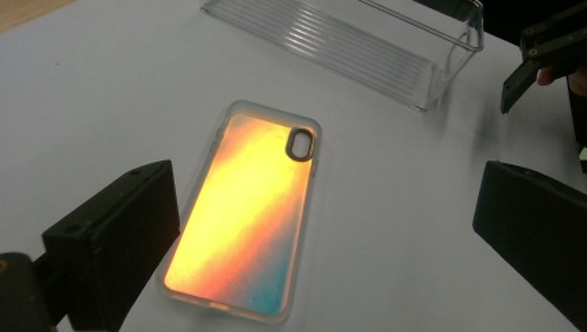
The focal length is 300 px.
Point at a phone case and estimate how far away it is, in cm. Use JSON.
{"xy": [244, 210], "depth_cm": 19.4}
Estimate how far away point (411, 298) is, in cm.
18.6
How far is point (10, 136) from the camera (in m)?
0.187
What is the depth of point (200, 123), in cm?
22.5
